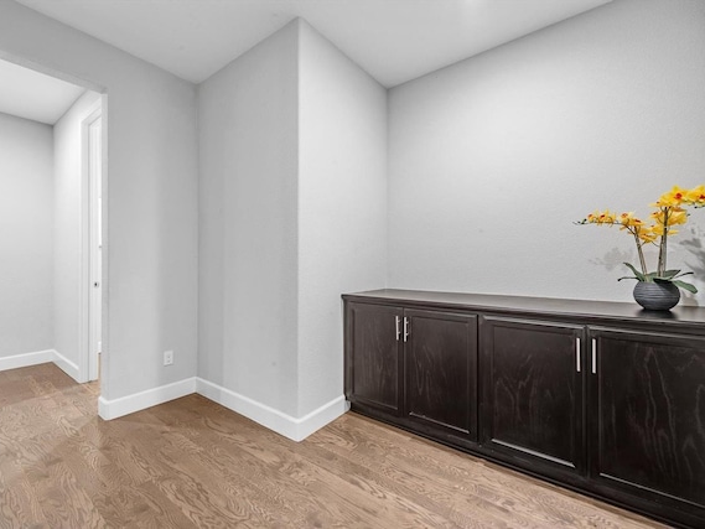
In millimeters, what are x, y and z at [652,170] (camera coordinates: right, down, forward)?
(1658, -520, 1895)

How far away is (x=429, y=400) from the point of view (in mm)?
2098

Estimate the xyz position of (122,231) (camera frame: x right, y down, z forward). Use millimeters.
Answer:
(-1649, -239, 2523)

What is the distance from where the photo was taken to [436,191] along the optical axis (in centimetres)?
270

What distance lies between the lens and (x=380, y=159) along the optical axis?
115 inches

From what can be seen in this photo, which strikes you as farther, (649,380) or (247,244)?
(247,244)

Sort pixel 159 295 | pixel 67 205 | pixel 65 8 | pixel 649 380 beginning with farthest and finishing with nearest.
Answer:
1. pixel 67 205
2. pixel 159 295
3. pixel 65 8
4. pixel 649 380

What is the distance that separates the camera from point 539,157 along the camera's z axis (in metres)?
2.24

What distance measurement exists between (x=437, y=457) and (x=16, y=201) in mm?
4596

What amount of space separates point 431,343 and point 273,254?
1.17 metres

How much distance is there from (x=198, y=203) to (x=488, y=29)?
2495 mm

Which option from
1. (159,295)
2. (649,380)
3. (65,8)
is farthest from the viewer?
(159,295)

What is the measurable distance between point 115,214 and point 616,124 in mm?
3272

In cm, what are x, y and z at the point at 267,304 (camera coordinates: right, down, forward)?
(-58, 27, 236)

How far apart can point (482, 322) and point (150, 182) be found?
8.38 feet

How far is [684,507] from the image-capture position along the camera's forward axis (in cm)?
137

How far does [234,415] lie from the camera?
2.50m

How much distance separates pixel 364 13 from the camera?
6.91ft

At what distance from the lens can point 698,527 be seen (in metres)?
1.37

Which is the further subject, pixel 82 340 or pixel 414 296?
pixel 82 340

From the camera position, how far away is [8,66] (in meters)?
2.72

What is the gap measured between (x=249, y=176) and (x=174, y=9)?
1.03 meters

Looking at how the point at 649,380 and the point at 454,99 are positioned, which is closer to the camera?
the point at 649,380
